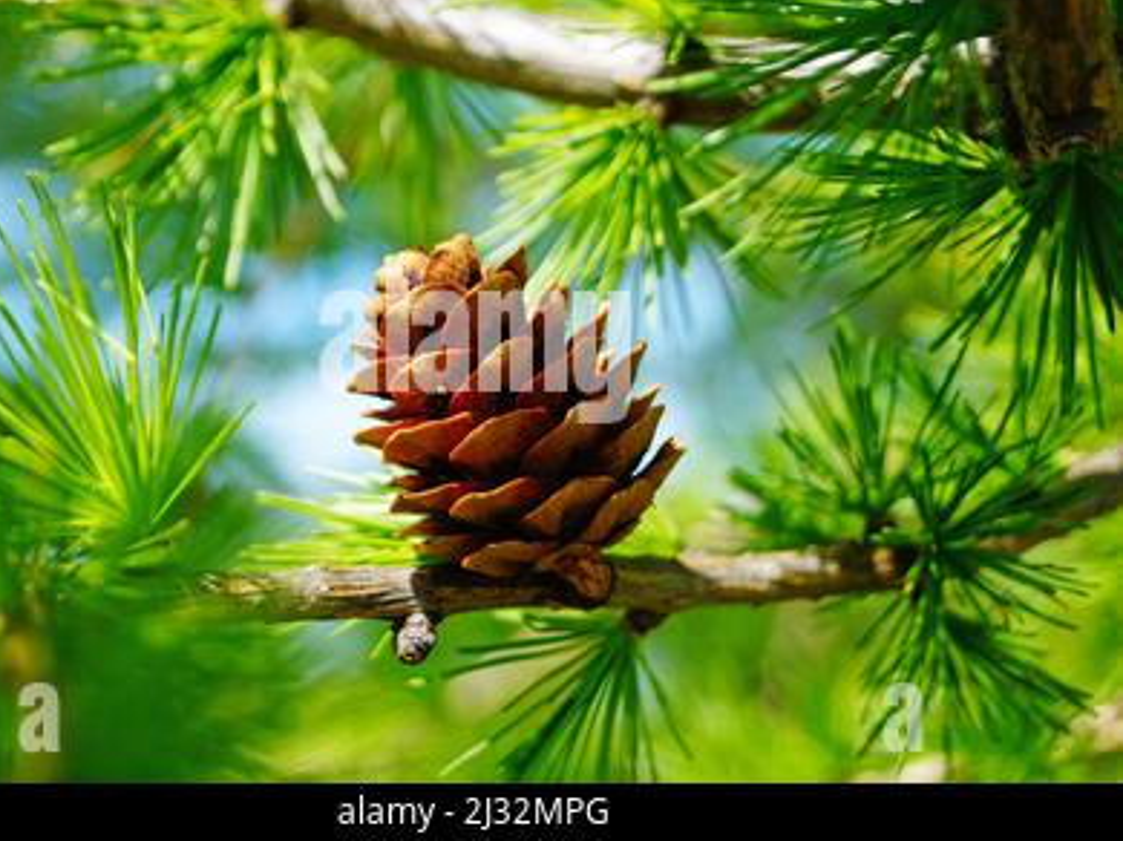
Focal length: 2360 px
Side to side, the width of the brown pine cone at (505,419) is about 1.0 inches.
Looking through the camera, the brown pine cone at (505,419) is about 7.7 inches away.
